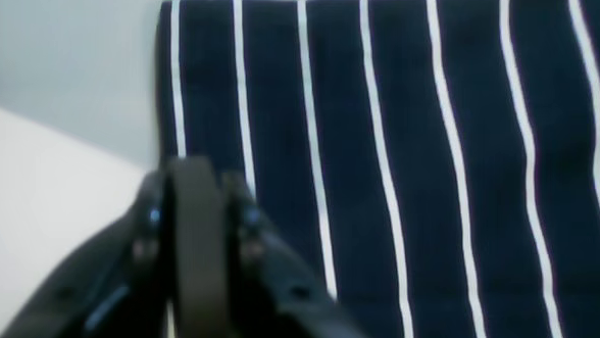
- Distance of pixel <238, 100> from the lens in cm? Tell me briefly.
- That's 22.2 cm.
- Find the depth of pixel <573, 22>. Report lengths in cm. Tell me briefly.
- 24.3 cm.
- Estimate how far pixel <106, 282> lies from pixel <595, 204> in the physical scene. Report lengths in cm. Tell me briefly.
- About 20.1 cm, straight-line.
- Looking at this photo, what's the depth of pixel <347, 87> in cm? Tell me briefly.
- Estimated at 23.0 cm.
